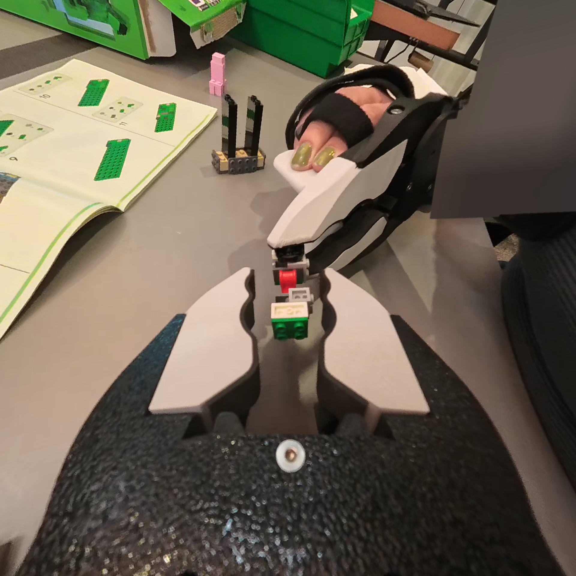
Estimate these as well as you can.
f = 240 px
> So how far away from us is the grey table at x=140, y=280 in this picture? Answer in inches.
It's 6.6 inches away.
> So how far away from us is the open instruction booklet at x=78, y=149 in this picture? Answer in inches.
It's 8.5 inches away.
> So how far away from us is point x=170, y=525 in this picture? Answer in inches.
It's 1.6 inches away.
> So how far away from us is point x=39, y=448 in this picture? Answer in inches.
It's 4.4 inches away.
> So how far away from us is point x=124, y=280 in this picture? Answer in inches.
It's 6.4 inches away.
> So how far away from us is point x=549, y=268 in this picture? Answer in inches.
It's 6.4 inches away.
